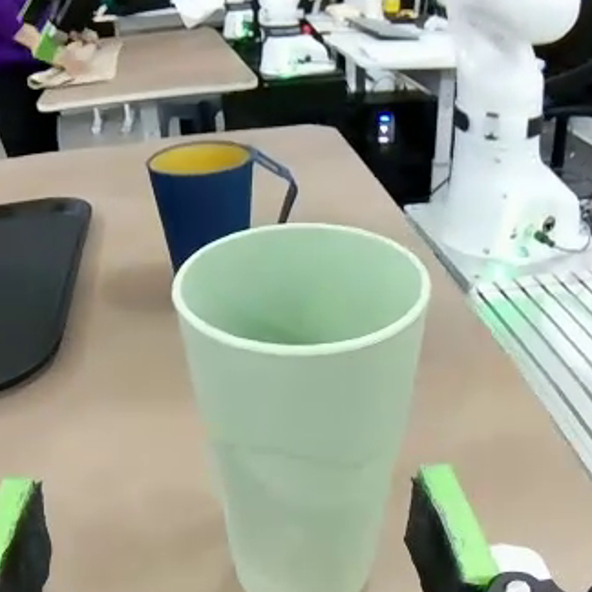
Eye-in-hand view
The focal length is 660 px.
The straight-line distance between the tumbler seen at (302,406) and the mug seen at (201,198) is 0.275 m.
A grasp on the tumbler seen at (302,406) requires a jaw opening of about 0.074 m.
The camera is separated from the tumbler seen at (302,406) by 0.202 m.
